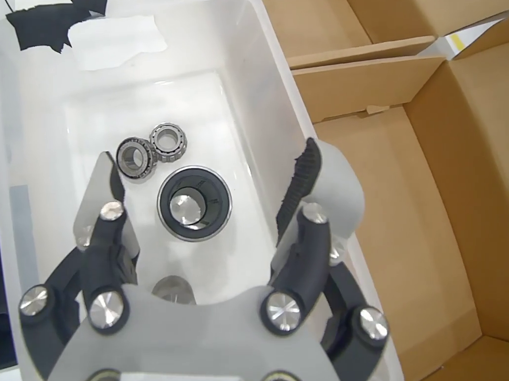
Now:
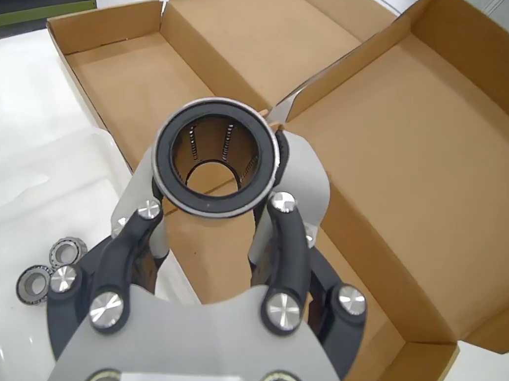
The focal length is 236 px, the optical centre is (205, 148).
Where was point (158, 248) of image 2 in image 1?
on the gripper
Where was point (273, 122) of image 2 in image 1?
[434, 55]
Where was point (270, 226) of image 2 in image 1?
on the gripper
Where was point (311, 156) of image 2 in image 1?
moved
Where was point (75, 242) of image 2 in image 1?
[179, 130]
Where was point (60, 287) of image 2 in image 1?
on the gripper
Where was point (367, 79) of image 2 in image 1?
out of view
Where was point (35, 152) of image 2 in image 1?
[170, 2]
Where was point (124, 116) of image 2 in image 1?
hidden
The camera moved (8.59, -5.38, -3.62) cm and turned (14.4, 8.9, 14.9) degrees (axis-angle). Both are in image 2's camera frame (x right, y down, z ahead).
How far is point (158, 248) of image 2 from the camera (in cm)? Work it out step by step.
In image 1: it moves with the camera, so can't triangulate
Estimated depth ≈ 8.9 cm
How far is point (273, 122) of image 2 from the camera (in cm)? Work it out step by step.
In image 1: (434, 55)
Lens distortion: too large to triangulate
Estimated depth ≈ 32.0 cm
